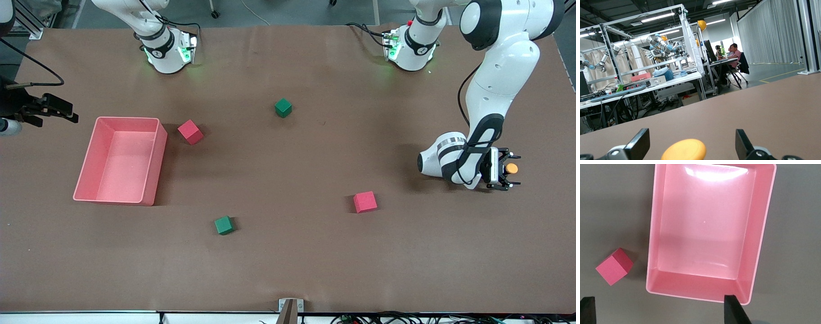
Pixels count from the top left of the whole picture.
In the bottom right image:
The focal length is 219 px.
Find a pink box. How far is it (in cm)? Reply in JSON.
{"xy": [763, 225], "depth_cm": 45.3}
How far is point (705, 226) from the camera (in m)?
0.561
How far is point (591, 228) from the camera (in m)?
0.593
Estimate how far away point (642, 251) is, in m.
0.595
